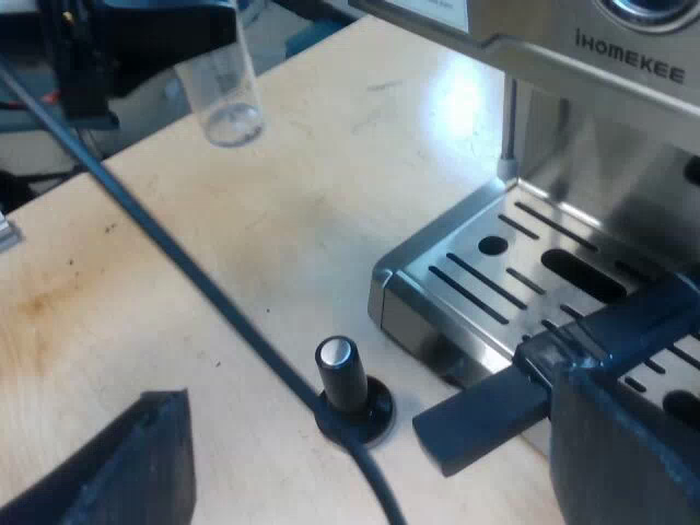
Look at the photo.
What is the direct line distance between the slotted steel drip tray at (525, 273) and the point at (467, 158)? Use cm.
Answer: ~19.8cm
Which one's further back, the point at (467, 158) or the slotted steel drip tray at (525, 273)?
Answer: That would be the point at (467, 158).
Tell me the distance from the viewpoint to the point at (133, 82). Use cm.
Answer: The depth is 33.6cm.
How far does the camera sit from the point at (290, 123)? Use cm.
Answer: About 65.9cm.
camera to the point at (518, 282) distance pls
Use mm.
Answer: Looks like 405mm.
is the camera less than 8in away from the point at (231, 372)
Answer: no
